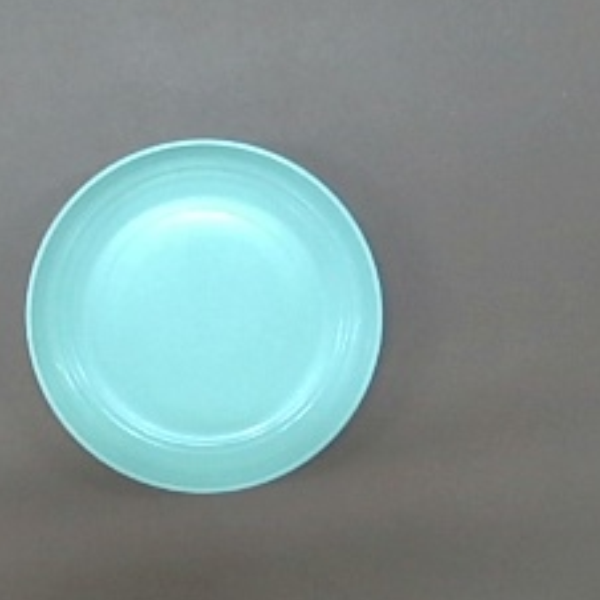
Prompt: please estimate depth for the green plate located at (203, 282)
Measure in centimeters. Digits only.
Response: 58.7

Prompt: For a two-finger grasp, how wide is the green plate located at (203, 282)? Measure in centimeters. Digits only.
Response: 19.6

